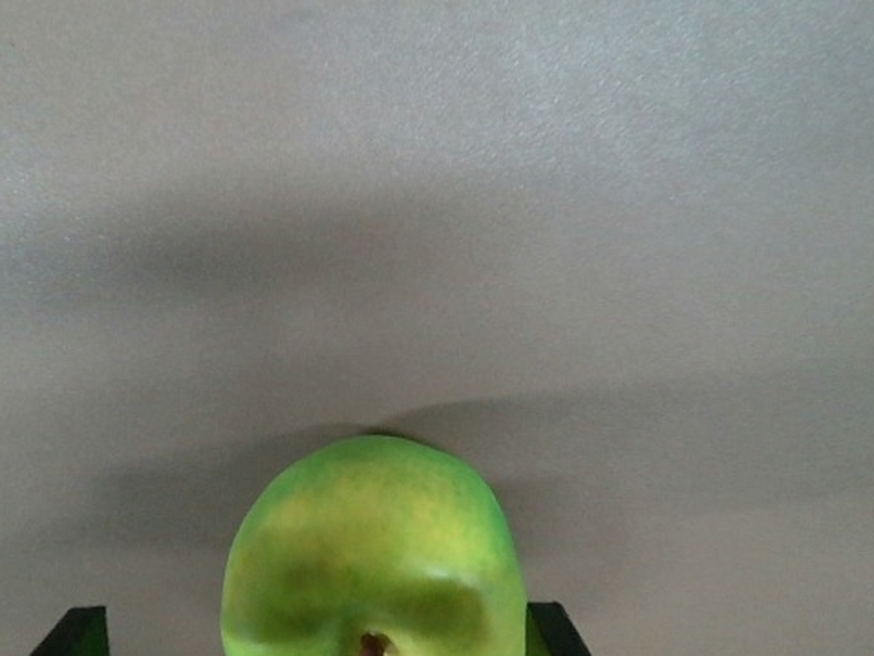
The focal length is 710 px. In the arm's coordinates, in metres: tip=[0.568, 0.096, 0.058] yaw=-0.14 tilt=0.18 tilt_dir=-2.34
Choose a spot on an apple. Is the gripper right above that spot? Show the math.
Apple: pixel (373, 594)
Going straight down, the gripper lands at: (317, 618)
Error right in the picture ≈ 0.014 m
Error up in the picture ≈ 0.010 m
Picture right, in the arm's axes = (cos(yaw), sin(yaw)) = (cos(-0.14), sin(-0.14)) = (0.990, -0.140)
Picture up, in the arm's axes = (-sin(yaw), cos(yaw)) = (0.140, 0.990)
Move = error right × picture right + error up × picture up = 0.014 × (0.990, -0.140) + 0.010 × (0.140, 0.990) = (0.015, 0.008) m
Target = tip + move = (0.568, 0.096) + (0.015, 0.008) = (0.583, 0.104) m
Distance to move = √(0.015² + 0.008²) = 0.017 m
Lined up (within 0.02 m)? 0.017 < 0.02, so yes
